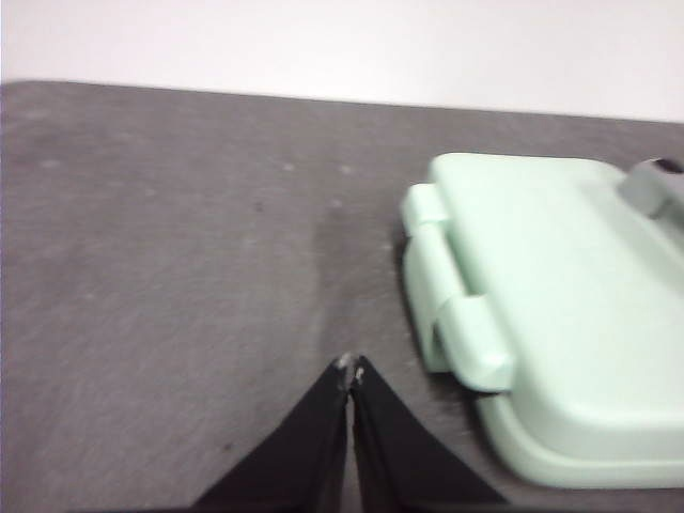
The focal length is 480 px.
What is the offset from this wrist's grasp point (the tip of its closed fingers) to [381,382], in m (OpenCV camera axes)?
(0.006, -0.003, -0.019)

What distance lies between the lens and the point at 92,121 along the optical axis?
0.559 metres

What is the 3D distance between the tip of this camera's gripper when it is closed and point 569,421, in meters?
0.143

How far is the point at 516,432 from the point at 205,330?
21.0 centimetres

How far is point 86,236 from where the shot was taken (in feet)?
1.322

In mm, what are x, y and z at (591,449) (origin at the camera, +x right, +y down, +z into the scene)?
(111, 89, 224)

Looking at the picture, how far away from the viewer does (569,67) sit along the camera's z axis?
69.5 centimetres

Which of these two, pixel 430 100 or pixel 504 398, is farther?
pixel 430 100

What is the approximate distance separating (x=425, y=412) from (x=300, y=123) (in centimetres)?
42.2

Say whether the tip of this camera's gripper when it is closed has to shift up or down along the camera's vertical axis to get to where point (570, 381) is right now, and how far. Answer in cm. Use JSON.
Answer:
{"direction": "down", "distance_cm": 2.8}

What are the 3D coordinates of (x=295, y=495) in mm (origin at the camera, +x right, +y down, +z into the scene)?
(-8, 34, 69)

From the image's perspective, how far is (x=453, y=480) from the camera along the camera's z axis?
2.79 inches

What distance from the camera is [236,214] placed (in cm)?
44.9

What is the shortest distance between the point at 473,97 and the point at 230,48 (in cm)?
34.7

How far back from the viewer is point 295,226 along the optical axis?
44.6cm

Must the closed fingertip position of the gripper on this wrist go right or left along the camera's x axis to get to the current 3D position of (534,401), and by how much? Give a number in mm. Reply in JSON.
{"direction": "right", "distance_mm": 86}

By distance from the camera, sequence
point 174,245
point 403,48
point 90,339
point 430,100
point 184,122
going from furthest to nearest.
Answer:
point 430,100
point 403,48
point 184,122
point 174,245
point 90,339

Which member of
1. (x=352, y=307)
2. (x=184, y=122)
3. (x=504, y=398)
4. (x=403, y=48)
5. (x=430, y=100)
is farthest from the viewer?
(x=430, y=100)

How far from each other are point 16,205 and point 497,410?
425 millimetres

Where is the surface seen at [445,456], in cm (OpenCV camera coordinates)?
(1.5, 3.1, 7.7)

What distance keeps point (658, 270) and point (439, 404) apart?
0.156 metres

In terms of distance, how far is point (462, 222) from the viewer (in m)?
0.325

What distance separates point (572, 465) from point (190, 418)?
0.679 feet

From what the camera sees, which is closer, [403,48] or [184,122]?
[184,122]

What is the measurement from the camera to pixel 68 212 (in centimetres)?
42.5

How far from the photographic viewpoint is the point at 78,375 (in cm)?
30.2

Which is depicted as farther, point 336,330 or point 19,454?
point 336,330
